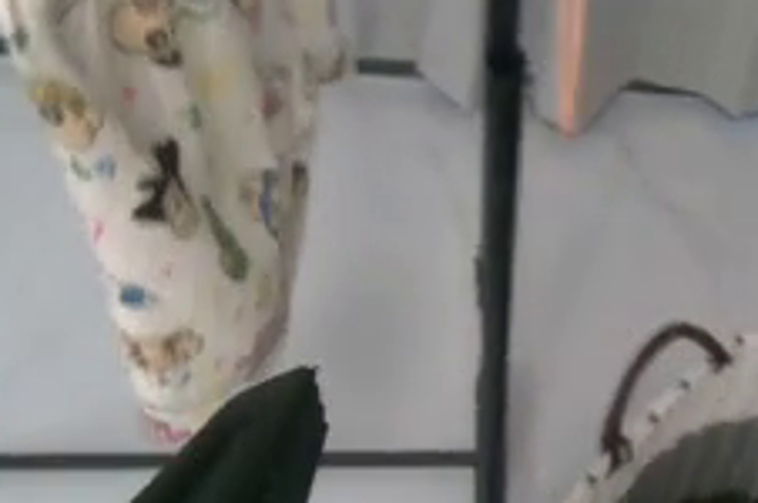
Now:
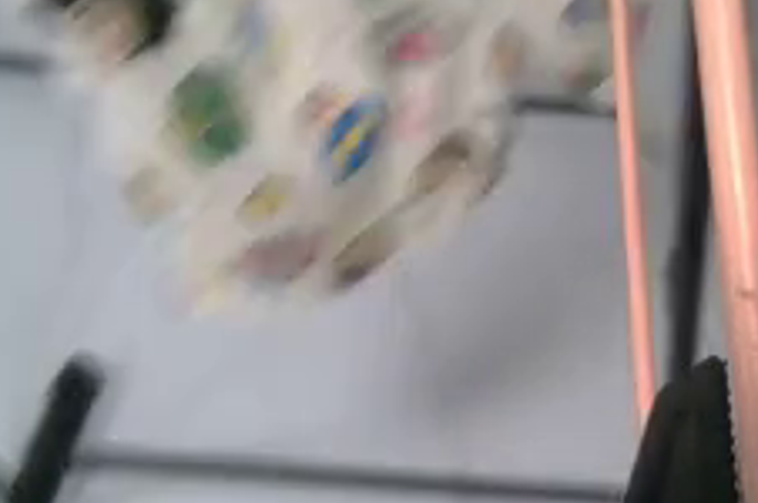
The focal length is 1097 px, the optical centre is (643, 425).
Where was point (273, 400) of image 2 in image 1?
[81, 387]
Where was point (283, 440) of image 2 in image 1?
[97, 427]
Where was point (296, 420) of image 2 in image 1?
[109, 405]
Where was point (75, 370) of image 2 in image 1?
out of view
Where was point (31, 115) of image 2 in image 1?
out of view
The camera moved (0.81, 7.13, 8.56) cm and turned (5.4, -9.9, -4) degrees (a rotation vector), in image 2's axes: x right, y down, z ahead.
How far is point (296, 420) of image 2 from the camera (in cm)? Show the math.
Match in image 1: (109, 405)
Lens distortion: small
With the camera's turn undone = (109, 405) rotated by (-5.4, 9.9, 4) degrees = (326, 478)
Shift in y = 478 - 420 = 58 px
Pixels from centre = 478 - 425 = 53 px
Depth = (focal length · move down - pixels from centre · move ahead) / shift = (1097 · 7.13 - 53 · 8.56) / 58 = (7821.61 - 453.68) / 58 = 7367.93 / 58 = 127.0 cm
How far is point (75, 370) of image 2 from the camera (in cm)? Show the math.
Match in image 1: out of view, so can't triangulate
Estimated depth ≈ 127.1 cm
